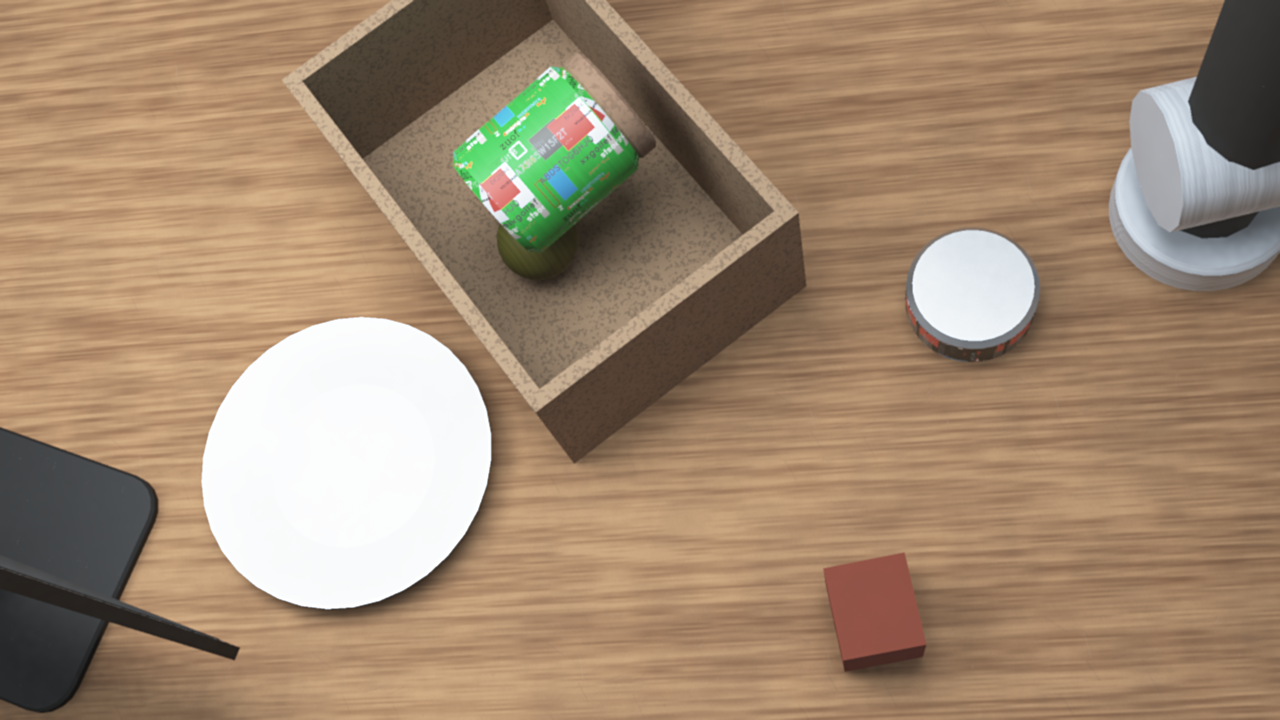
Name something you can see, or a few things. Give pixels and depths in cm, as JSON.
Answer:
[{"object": "block", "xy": [875, 612], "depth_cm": 84.5}, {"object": "can", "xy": [971, 294], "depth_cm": 92.2}]

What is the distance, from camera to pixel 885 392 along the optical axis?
946mm

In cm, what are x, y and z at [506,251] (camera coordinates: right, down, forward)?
(-9.1, -7.4, 96.9)

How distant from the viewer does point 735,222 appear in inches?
38.93

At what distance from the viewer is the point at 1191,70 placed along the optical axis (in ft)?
3.240

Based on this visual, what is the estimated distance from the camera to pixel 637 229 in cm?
100.8

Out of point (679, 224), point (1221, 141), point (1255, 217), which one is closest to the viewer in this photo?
point (1221, 141)

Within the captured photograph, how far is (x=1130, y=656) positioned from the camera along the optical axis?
0.869 m

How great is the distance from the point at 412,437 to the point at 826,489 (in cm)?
28.4

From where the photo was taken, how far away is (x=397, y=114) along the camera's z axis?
41.16 inches

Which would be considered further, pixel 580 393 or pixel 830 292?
pixel 830 292

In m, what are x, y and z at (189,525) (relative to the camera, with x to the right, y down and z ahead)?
(-0.312, 0.115, 0.989)

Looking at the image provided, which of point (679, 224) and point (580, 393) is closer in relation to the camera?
point (580, 393)

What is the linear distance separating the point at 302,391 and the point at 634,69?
32.2 centimetres

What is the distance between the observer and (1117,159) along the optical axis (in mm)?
975

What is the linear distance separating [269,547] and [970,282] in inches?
19.61

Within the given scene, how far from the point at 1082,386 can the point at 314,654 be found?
534mm

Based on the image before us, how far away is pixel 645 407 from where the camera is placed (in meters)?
0.964
